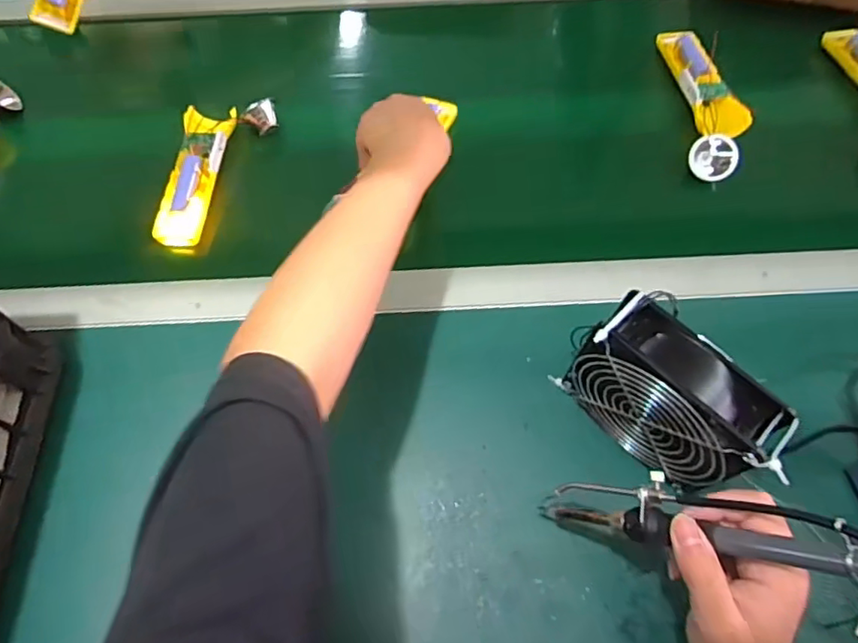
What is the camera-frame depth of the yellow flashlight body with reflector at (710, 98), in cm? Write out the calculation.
Opposite edges: (691, 30), (730, 177)
True size across the view ≈ 16.8 cm
Size in pixels = √((730 − 691)² + (177 − 30)²) = 152 px
Focal length ≈ 570 px
Distance from the camera = focal length × true size ÷ size in pixels = 570 × 16.8 ÷ 152 = 63.0 cm
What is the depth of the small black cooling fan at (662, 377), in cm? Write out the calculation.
Opposite edges: (608, 317), (786, 484)
True size across the view ≈ 17.4 cm
Size in pixels = √((786 − 608)² + (484 − 317)²) = 244 px
Distance from the camera = focal length × true size ÷ size in pixels = 570 × 17.4 ÷ 244 = 40.6 cm
